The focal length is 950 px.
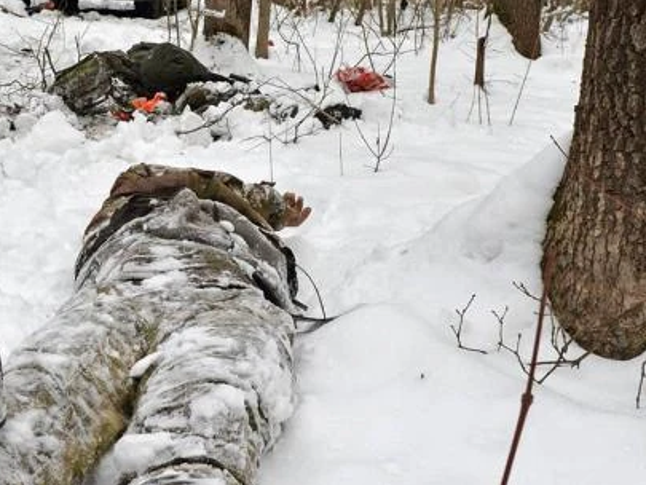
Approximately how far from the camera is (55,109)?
18.0ft

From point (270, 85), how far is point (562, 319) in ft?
12.1

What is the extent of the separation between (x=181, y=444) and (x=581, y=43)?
886cm

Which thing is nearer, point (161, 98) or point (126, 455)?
point (126, 455)

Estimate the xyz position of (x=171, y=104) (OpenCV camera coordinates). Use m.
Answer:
(-0.92, -0.83, 5.70)

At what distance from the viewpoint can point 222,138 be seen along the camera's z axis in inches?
205

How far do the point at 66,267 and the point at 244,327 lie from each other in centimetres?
134

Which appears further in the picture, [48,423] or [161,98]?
[161,98]

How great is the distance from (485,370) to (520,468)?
0.43 meters

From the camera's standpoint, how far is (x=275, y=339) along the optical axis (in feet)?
7.79

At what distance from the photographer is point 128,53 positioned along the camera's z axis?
6180 millimetres

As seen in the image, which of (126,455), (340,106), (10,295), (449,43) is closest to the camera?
(126,455)

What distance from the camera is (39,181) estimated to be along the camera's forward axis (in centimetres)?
436

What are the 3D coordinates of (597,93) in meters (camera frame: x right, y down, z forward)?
(0.72, -0.40, 2.70)

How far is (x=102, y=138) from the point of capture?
5.06m

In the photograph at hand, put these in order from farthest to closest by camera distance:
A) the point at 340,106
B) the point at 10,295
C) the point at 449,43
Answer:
the point at 449,43
the point at 340,106
the point at 10,295

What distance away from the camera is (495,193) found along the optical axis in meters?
3.17

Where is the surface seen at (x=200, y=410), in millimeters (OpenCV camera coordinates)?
(-246, 336, 1881)

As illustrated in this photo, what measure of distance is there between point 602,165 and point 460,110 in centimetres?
351

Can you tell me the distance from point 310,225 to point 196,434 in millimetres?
2245

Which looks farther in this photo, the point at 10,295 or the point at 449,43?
the point at 449,43

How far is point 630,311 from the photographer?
2.63m

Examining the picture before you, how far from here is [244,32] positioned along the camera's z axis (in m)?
7.55
